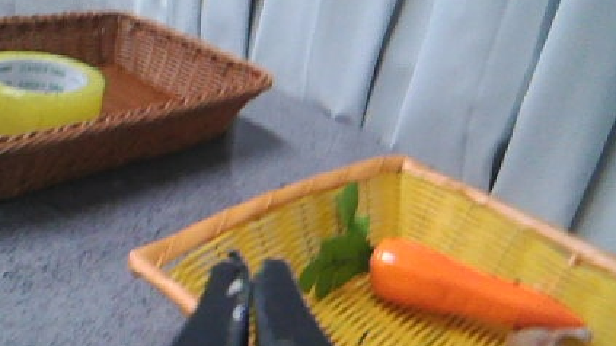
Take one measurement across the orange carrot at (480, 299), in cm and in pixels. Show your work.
Real size: about 12.1 cm
Endpoints: (370, 260), (556, 326)
Apparent size = sqrt((556 - 370)^2 + (326 - 260)^2) = 197 px
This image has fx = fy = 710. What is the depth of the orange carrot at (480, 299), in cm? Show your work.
Depth = focal length * real size / apparent size = 710 * 12.1 / 197 = 43.6 cm
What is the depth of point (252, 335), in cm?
9.8
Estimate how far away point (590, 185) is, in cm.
65.9
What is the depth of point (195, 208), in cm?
56.2
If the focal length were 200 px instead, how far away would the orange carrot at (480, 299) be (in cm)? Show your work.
Depth = focal length * real size / apparent size = 200 * 12.1 / 197 = 12.3 cm
